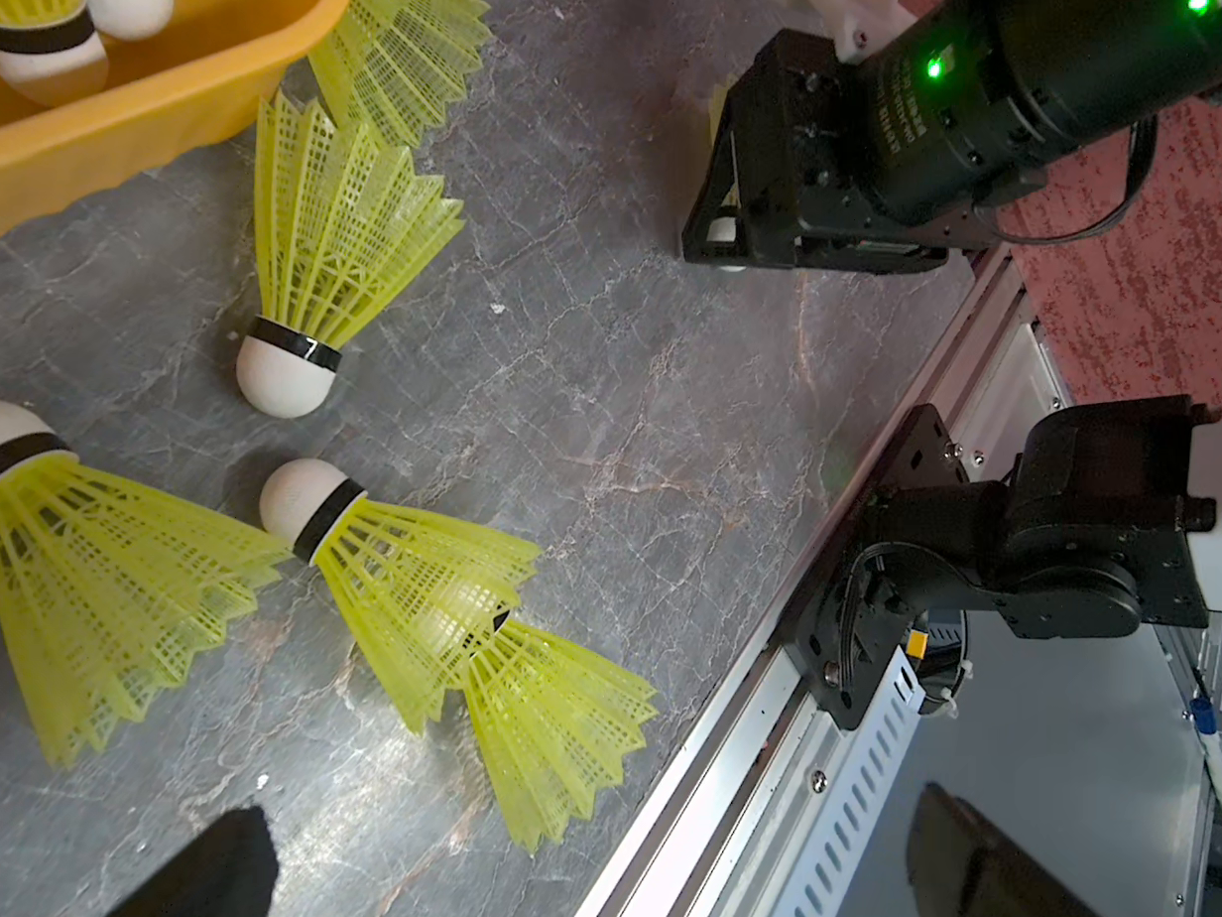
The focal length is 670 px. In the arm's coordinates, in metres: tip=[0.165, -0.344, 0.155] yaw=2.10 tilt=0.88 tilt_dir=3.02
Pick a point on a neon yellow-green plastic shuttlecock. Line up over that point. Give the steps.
Neon yellow-green plastic shuttlecock: at (122, 572)
Where the gripper would land: (322, 706)
Gap right in the picture ≈ -0.056 m
Gap up in the picture ≈ 0.037 m
Picture right, in the arm's axes = (cos(yaw), sin(yaw)) = (cos(2.10), sin(2.10)) = (-0.505, 0.863)
Picture up, in the arm's axes = (-sin(yaw), cos(yaw)) = (-0.863, -0.505)
Move = gap right × picture right + gap up × picture up = -0.056 × (-0.505, 0.863) + 0.037 × (-0.863, -0.505) = (-0.004, -0.067) m
New position = tip + move = (0.165, -0.344) + (-0.004, -0.067) = (0.161, -0.411) m
Length of the move = √((-0.004)² + (-0.067)²) = 0.067 m
Lined up before the move (within 0.02 m)? 0.067 ≥ 0.02, so no
